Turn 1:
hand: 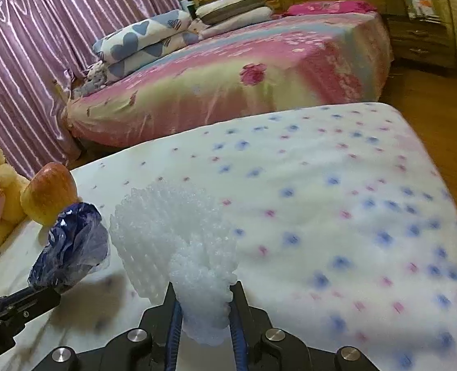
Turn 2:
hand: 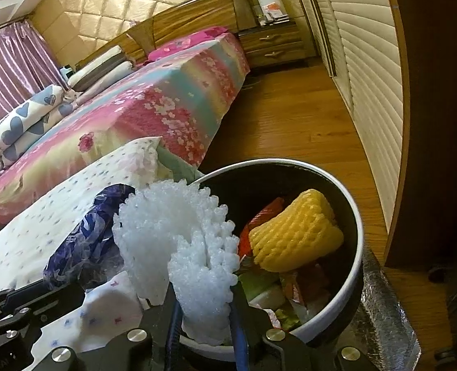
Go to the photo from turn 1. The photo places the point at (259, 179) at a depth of 0.226 m.
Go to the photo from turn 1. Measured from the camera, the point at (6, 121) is 1.594 m away.
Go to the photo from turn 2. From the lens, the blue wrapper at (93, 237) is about 0.132 m away.
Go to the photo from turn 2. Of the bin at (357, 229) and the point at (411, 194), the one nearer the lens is the bin at (357, 229).
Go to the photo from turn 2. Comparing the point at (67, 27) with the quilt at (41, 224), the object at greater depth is the point at (67, 27).
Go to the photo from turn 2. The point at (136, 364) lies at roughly 0.056 m from the camera.
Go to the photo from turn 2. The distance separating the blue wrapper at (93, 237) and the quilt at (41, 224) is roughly 0.308 m.
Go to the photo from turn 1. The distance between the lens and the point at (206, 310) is 0.084 m.
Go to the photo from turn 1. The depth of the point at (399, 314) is 0.100 m.
